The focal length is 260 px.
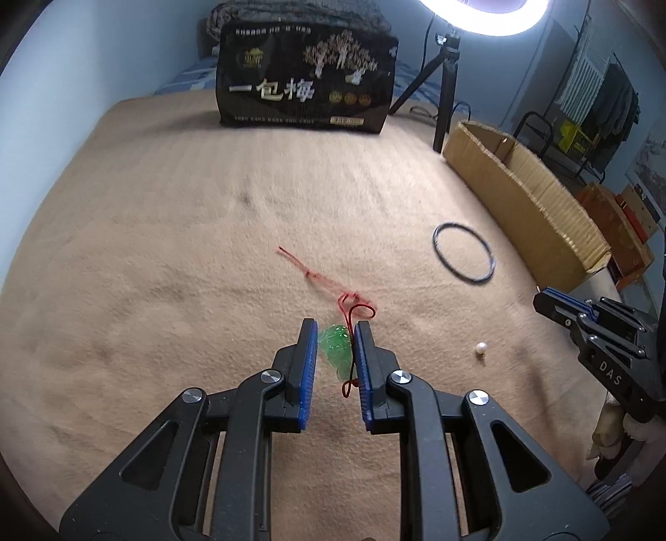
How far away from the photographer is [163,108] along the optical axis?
0.319 metres

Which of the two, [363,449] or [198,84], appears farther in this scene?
[198,84]

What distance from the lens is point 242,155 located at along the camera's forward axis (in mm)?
257

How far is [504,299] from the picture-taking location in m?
0.199

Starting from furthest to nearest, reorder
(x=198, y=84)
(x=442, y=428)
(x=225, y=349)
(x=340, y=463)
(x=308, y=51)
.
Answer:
1. (x=198, y=84)
2. (x=308, y=51)
3. (x=225, y=349)
4. (x=340, y=463)
5. (x=442, y=428)

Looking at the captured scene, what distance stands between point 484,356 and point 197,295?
0.710ft

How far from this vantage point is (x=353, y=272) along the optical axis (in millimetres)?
190

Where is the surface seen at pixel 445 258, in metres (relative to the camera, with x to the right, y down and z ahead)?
(0.099, -0.004, 0.214)

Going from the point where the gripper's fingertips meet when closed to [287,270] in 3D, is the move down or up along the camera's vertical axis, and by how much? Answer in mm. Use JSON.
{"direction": "up", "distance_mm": 29}

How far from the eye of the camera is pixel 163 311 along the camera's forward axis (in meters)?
0.145

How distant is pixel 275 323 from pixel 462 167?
30.2cm

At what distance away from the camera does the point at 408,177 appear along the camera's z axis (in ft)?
0.921

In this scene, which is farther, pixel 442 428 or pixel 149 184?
pixel 149 184

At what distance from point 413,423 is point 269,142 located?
1.007 ft

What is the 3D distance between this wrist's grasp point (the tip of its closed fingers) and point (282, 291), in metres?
0.056

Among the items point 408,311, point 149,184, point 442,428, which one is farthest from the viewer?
point 149,184

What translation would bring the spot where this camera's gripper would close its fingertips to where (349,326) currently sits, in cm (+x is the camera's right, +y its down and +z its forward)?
(1.1, 0.6, 3.2)

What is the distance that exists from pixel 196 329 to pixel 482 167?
33.2 centimetres

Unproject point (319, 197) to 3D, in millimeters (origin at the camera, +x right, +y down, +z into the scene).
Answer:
(-13, -61, 233)

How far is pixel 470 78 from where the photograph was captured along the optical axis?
1345 mm

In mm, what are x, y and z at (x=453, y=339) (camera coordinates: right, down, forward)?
(88, 57, 170)

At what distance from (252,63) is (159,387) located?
0.355 m

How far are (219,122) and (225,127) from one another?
0.022m

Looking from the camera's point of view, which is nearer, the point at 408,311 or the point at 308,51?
the point at 408,311

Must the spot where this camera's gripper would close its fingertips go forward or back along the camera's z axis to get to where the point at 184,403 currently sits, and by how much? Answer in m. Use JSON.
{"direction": "back", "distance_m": 0.073}

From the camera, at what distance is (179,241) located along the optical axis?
178 millimetres

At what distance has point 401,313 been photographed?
6.93 inches
